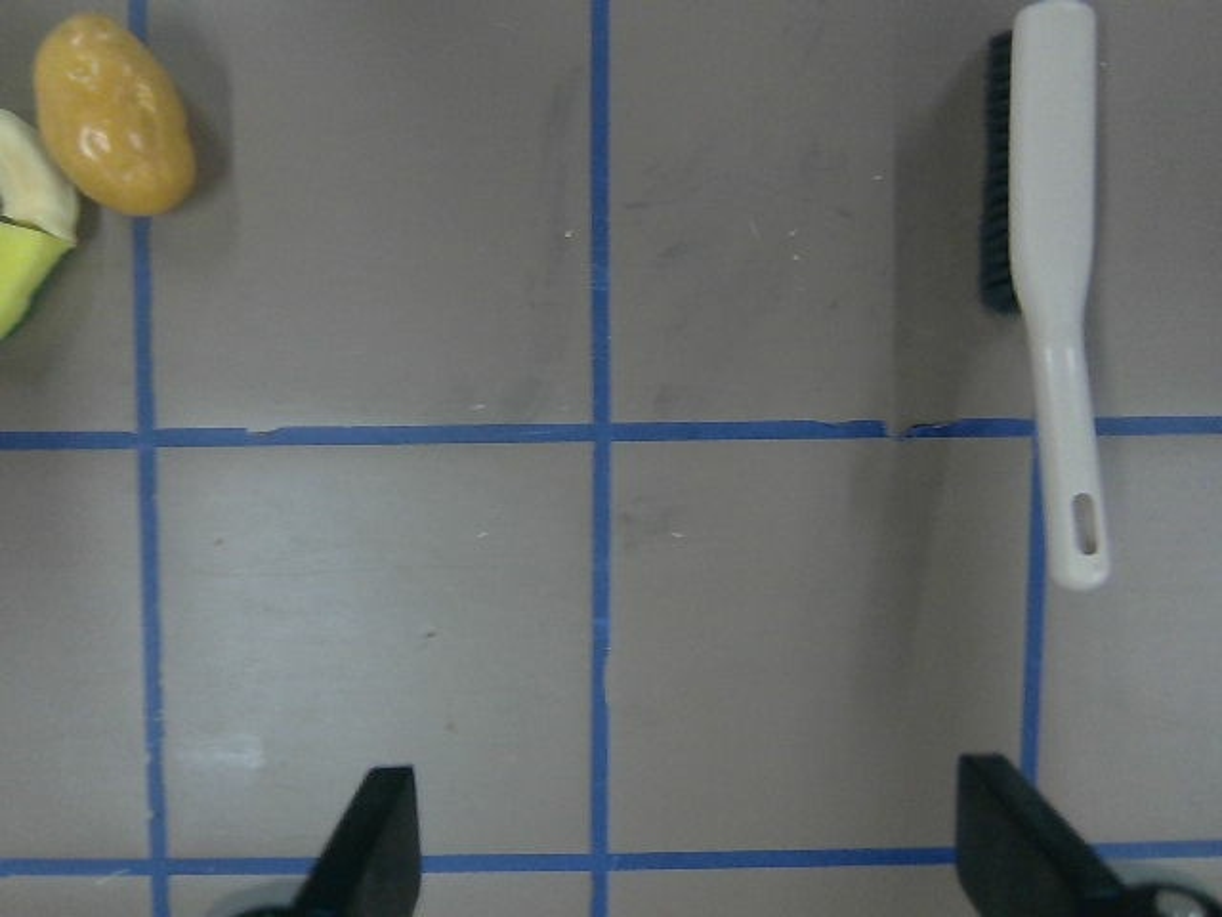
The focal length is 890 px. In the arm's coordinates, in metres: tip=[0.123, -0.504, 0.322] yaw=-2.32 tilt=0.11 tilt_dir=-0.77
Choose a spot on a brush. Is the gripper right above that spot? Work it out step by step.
Brush: at (1037, 228)
Where the gripper would land: (642, 570)
Offset right in the picture ≈ 0.189 m
Offset up in the picture ≈ 0.164 m
Picture right, in the arm's axes = (cos(yaw), sin(yaw)) = (cos(-2.32), sin(-2.32)) = (-0.681, -0.732)
Picture up, in the arm's axes = (-sin(yaw), cos(yaw)) = (0.732, -0.681)
Move = offset right × picture right + offset up × picture up = 0.189 × (-0.681, -0.732) + 0.164 × (0.732, -0.681) = (-0.009, -0.250) m
Target = tip + move = (0.123, -0.504) + (-0.009, -0.250) = (0.114, -0.754) m
Distance to move = √((-0.009)² + (-0.250)²) = 0.250 m
Lined up (within 0.02 m)? 0.250 ≥ 0.02, so no
